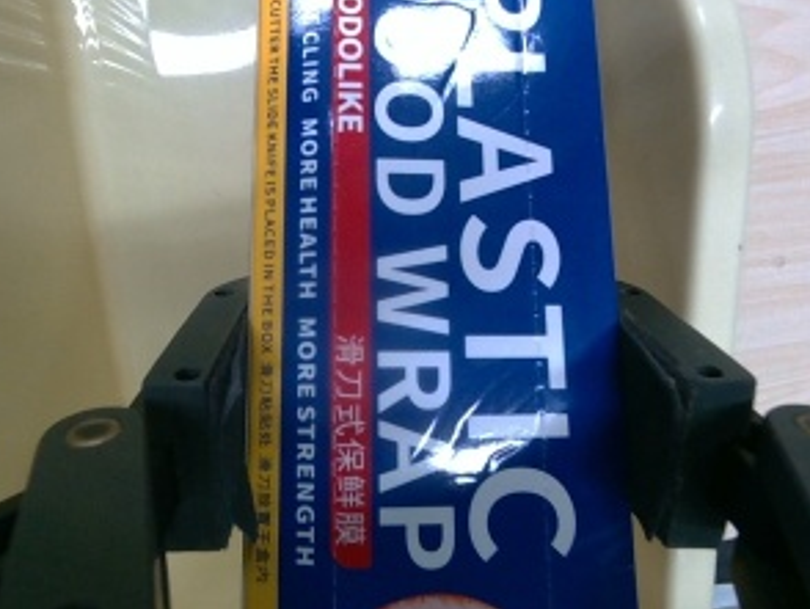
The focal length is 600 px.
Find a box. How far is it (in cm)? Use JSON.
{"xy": [433, 461], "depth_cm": 8.1}
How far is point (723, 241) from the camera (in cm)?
10.0
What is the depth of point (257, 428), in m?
0.081
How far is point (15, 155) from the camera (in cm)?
17.5
